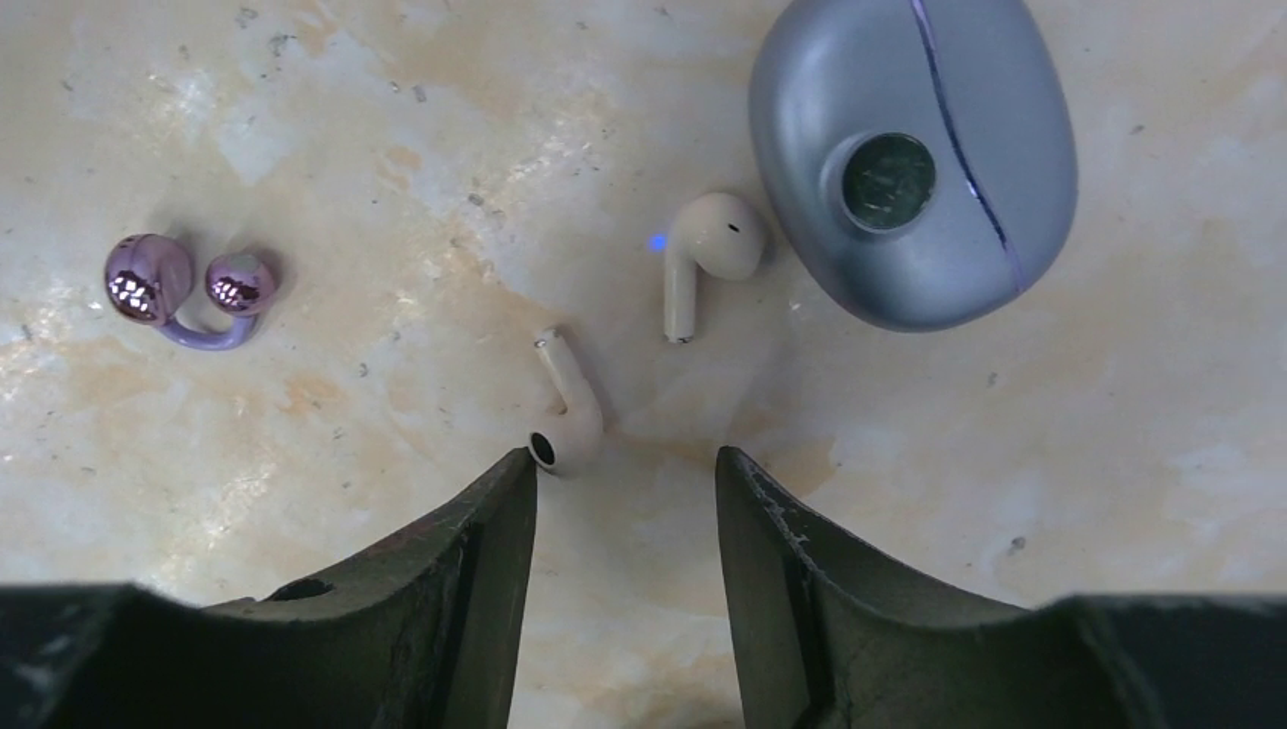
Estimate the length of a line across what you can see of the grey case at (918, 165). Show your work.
True size ~ 5.0 cm
Endpoints: (759, 165), (1075, 165)
Apparent size = 1075 - 759 = 316 px
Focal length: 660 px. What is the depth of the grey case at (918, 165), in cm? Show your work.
Depth = focal length * true size / apparent size = 660 * 5.0 / 316 = 10.4 cm
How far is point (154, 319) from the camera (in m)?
0.131
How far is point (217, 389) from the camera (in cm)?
15.1
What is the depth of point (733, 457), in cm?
13.3
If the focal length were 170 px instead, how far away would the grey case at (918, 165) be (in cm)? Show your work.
Depth = focal length * true size / apparent size = 170 * 5.0 / 316 = 2.7 cm
